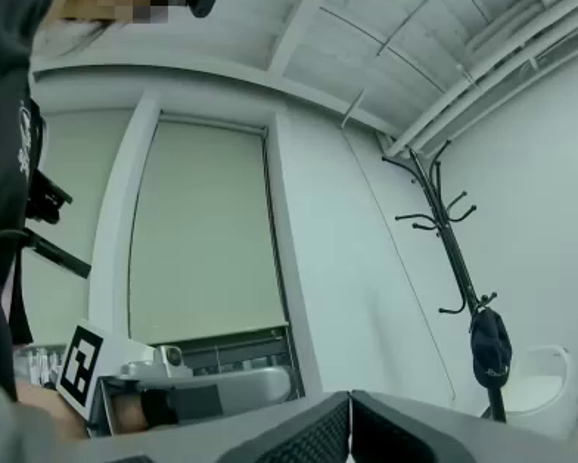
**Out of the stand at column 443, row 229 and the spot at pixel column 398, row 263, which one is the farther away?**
The spot at pixel column 398, row 263.

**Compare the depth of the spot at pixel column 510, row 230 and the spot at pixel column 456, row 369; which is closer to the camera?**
The spot at pixel column 456, row 369.

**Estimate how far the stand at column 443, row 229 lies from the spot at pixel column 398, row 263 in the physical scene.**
0.68 m.

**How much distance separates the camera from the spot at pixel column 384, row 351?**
0.98 m.

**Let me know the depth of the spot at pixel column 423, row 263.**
1.44 m.

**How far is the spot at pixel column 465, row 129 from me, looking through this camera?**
1.63 m.

